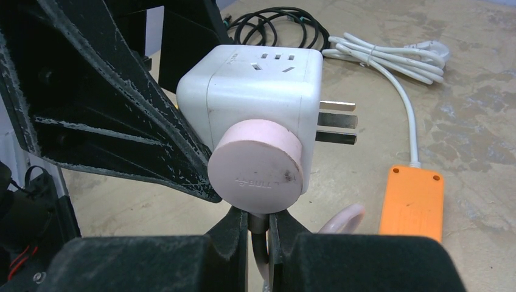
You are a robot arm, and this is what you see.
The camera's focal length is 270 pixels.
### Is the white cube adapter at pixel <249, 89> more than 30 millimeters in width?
yes

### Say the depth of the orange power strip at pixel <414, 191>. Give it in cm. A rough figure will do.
Roughly 25 centimeters.

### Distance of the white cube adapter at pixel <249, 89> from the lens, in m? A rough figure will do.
Close to 0.10 meters.

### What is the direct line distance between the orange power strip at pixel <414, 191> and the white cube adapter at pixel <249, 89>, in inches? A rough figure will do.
My estimate is 9 inches.

